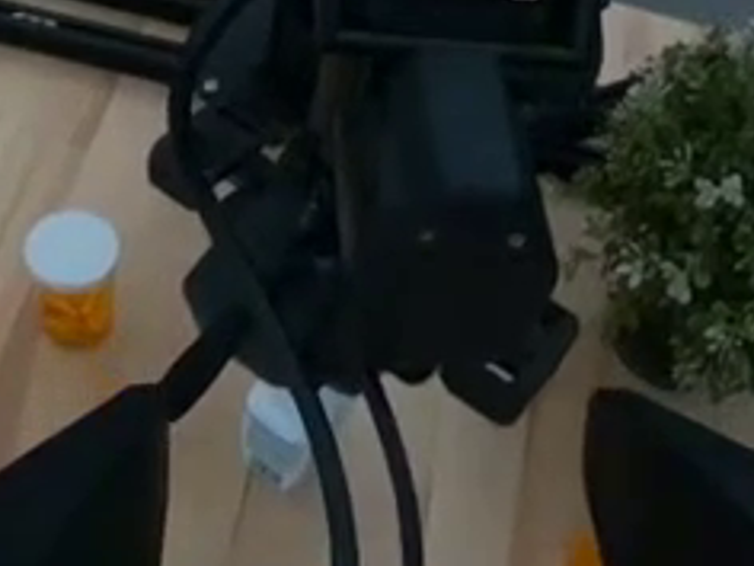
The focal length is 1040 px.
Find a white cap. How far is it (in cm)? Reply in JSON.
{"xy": [71, 244], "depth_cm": 50.0}
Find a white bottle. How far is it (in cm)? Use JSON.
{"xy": [276, 442], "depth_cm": 48.1}
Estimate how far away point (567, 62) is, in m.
0.28
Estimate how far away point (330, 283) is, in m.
0.34
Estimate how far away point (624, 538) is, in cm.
9.7
